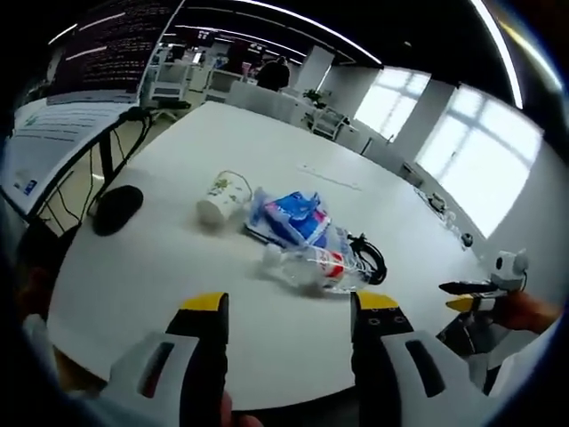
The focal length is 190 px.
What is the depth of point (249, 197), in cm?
31.1
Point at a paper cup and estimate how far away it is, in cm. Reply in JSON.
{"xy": [220, 197], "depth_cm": 25.8}
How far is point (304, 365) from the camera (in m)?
0.174
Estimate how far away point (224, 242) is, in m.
0.272
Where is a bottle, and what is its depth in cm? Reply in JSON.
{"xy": [308, 265], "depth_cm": 24.8}
